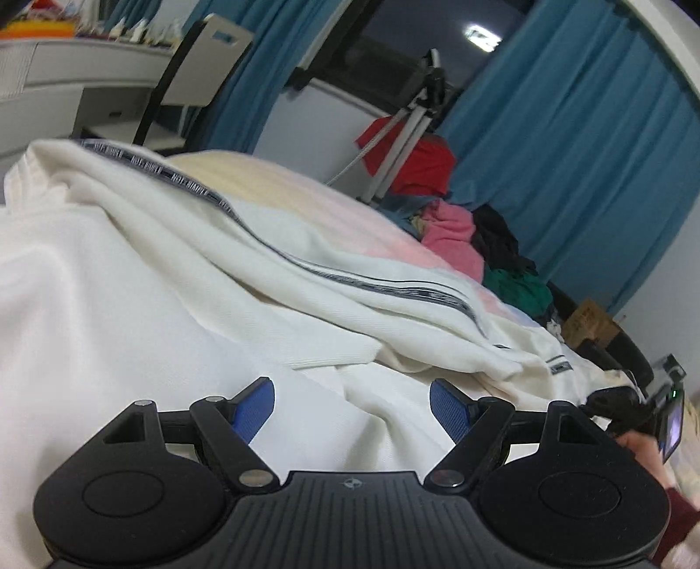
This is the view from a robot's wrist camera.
the cardboard box at pixel (590,324) / the pastel bed sheet at pixel (306,205) distance - 1.66 m
the spot at pixel (630,367) / the chair at pixel (192,79) distance - 2.43 m
the spot at pixel (237,114) / the spot at pixel (499,254) distance - 1.47 m
the spot at pixel (523,78) / the spot at pixel (617,231) distance - 1.03 m
the spot at pixel (553,146) / the spot at pixel (475,173) distance - 0.49 m
